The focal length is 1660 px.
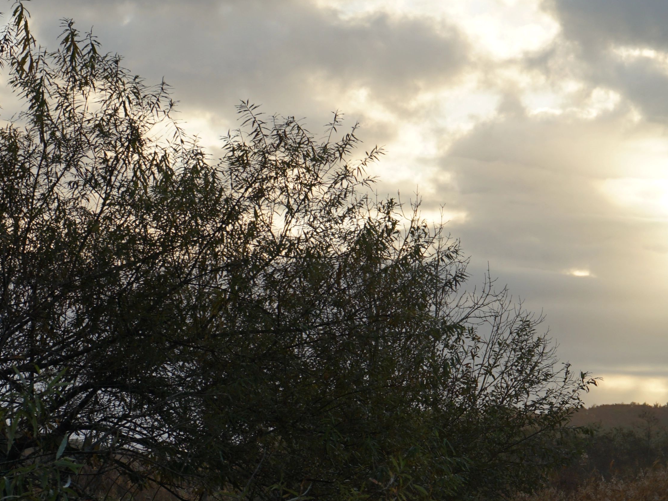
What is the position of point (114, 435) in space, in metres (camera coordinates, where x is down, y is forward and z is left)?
(1.67, 15.36, 1.95)

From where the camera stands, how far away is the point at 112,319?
15.5 meters

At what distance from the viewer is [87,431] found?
1562 cm

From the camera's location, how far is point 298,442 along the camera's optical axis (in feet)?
51.6

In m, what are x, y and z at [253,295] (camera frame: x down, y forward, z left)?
(0.45, 16.59, 0.78)

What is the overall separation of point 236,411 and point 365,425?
1.36m

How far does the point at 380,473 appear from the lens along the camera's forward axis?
1572cm

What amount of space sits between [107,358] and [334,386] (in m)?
2.17

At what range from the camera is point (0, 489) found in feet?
33.5

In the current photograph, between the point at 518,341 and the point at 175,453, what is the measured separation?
14962 millimetres

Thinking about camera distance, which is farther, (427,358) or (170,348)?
(427,358)

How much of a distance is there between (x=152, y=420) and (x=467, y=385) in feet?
38.6

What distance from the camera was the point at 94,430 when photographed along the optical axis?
15490 mm

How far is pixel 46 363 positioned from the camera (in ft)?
50.2

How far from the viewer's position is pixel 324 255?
17941mm

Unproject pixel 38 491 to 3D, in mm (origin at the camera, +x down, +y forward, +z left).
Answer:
(1449, 10261, 1751)

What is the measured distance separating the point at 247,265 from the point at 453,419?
904cm

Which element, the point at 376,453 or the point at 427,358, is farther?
the point at 427,358

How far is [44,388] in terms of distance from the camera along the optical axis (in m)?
11.3

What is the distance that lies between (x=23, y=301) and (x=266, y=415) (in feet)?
8.06
